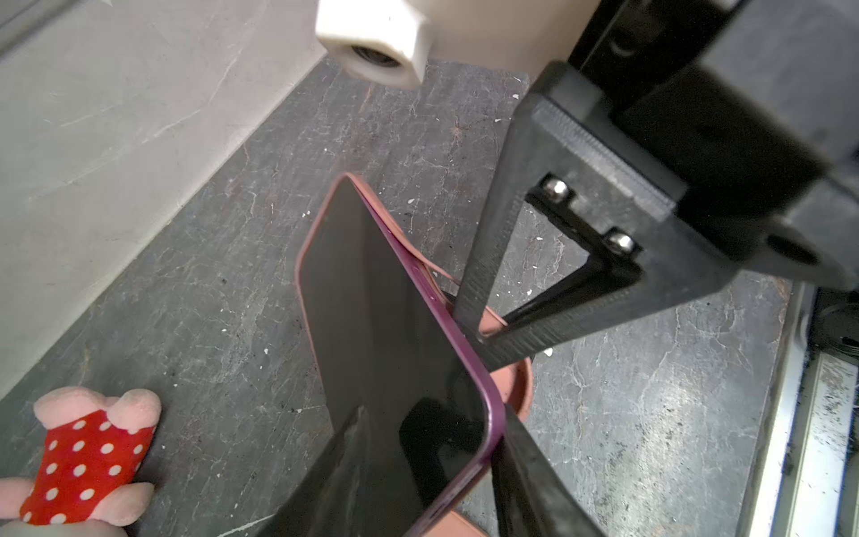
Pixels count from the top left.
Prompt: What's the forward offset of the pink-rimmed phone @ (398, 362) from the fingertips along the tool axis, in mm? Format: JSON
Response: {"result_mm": 18}

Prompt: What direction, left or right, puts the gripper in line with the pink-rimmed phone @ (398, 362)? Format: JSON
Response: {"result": "left"}

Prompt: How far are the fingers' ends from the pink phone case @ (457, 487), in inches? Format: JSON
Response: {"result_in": 0.7}

